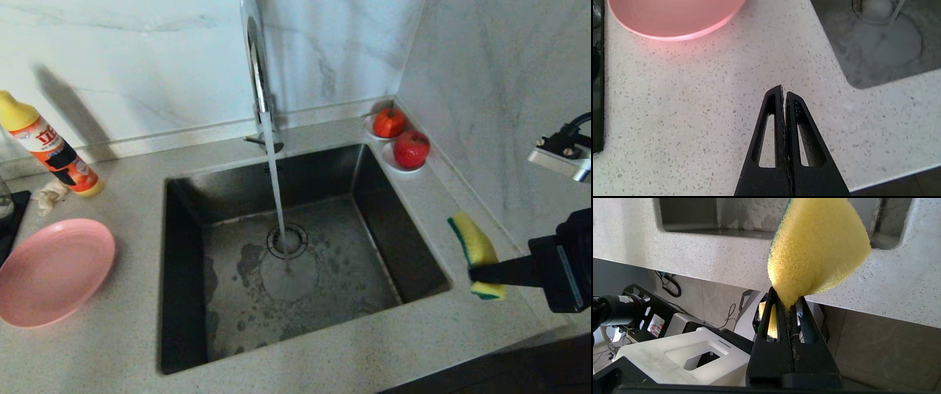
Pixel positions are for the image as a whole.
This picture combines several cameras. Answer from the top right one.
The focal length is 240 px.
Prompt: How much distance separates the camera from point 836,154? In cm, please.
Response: 25.3 cm

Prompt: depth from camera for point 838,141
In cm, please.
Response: 25.8 cm

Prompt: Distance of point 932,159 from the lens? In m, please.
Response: 0.249 m

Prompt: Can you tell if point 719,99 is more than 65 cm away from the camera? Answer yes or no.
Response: No

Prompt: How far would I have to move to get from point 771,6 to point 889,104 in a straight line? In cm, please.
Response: 20.3 cm

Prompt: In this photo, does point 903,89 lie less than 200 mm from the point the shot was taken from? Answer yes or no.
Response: No

